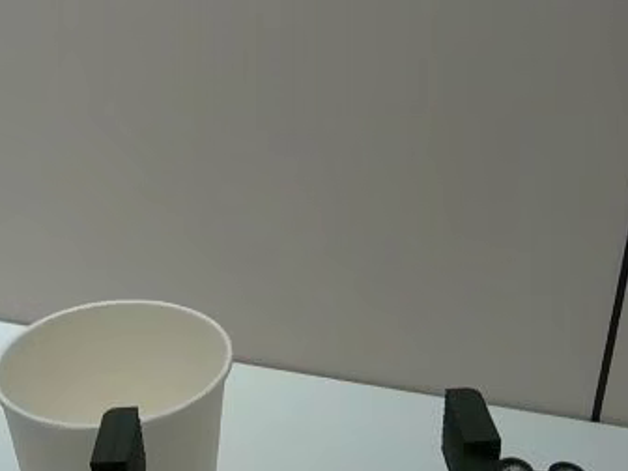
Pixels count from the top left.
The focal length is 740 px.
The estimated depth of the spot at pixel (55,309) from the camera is 50cm.
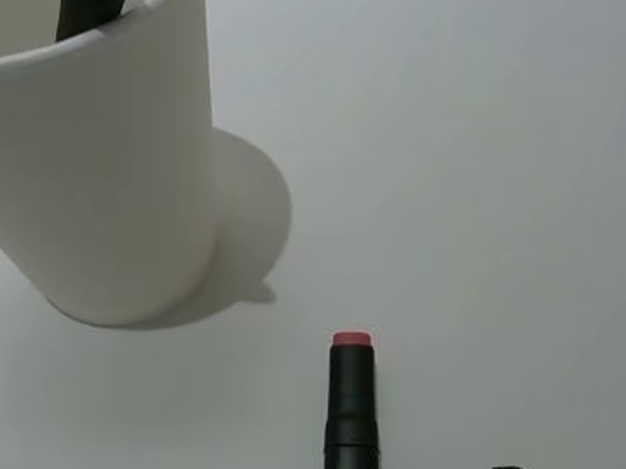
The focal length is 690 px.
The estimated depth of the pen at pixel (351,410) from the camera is 20cm.
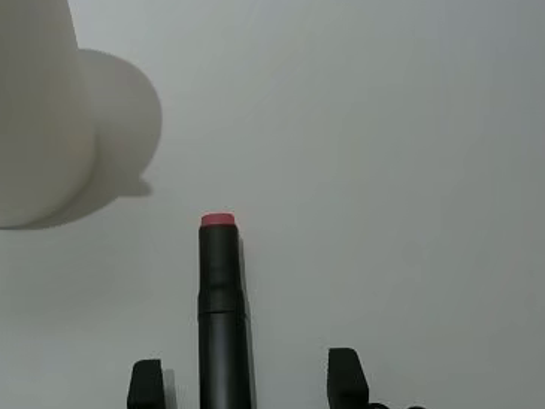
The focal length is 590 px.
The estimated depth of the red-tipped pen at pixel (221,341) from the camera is 18cm.
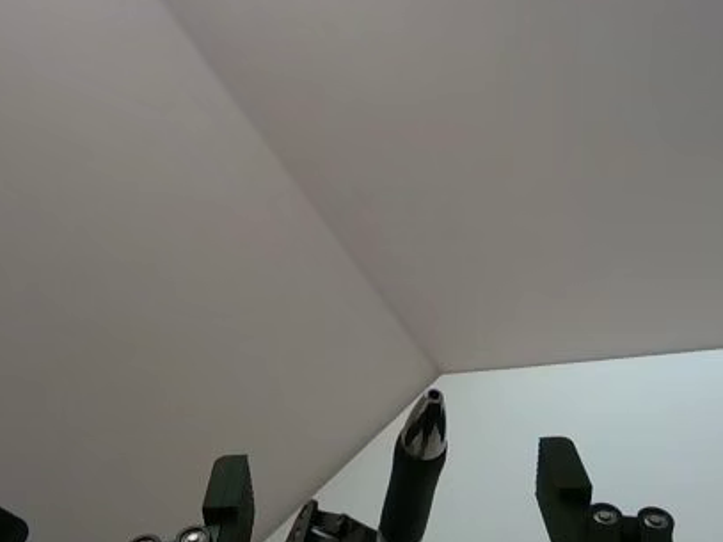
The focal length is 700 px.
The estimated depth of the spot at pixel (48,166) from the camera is 75cm.
